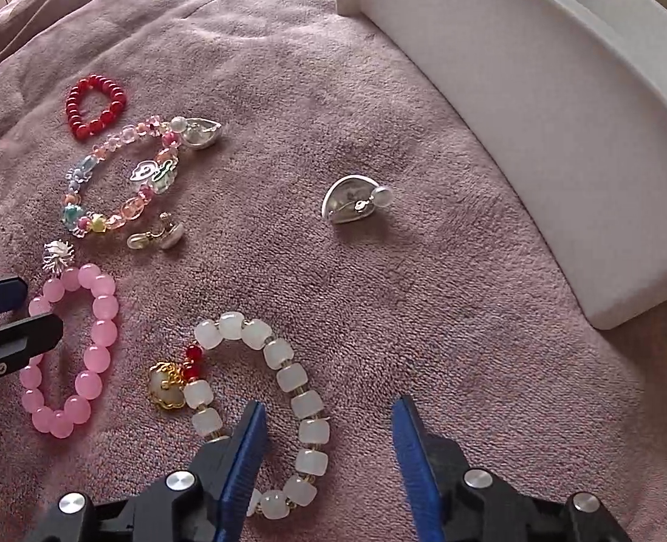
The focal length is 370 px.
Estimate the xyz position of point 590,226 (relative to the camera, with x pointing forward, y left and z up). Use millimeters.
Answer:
(116, -96, 20)

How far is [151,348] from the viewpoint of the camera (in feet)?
0.435

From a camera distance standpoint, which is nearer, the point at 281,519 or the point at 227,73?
the point at 281,519

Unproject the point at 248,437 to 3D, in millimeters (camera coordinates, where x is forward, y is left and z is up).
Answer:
(92, 23, -45)

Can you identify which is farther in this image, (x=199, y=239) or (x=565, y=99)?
(x=199, y=239)

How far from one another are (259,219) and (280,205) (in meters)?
0.011

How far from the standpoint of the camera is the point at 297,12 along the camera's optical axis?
0.800 ft

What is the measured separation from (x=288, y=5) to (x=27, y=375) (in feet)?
1.024

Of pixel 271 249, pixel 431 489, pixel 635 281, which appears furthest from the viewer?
pixel 271 249

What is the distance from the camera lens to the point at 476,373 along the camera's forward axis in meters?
0.122

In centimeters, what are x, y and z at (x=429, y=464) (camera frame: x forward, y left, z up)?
(7.6, -2.3, -4.4)

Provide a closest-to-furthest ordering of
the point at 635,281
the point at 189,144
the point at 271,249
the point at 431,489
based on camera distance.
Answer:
the point at 431,489 → the point at 635,281 → the point at 271,249 → the point at 189,144

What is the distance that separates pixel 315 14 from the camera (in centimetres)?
24.4

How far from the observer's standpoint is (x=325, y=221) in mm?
154

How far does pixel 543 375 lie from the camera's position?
11.9cm

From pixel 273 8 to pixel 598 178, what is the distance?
10.74 inches

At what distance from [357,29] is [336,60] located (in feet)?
0.175

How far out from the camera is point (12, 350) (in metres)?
0.103

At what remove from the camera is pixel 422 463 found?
7.8 cm

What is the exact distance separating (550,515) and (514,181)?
143 millimetres

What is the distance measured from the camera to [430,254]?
5.66 inches

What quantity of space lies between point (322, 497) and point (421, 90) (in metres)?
0.205
